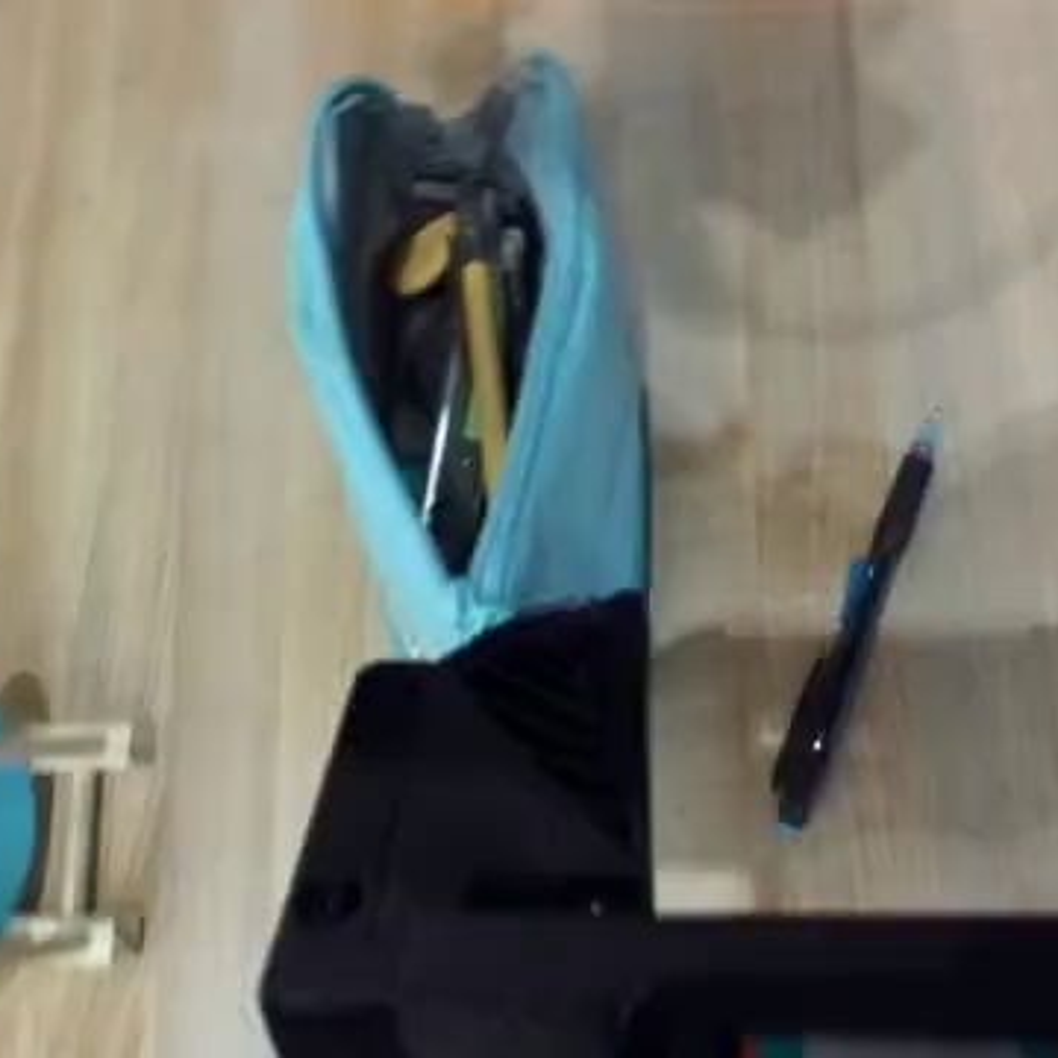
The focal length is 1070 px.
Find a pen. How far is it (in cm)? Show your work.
Position in the image: (853, 636)
Endpoints: (781, 823), (929, 420)
Size in the image = sqrt((929 - 781)^2 + (823 - 420)^2) = 429 px
Real size ≈ 14.3 cm
Distance from the camera = focal length * real size / size in the image = 1070 * 14.3 / 429 = 35.7 cm
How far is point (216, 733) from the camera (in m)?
0.402
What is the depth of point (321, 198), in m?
0.321
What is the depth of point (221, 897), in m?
0.389
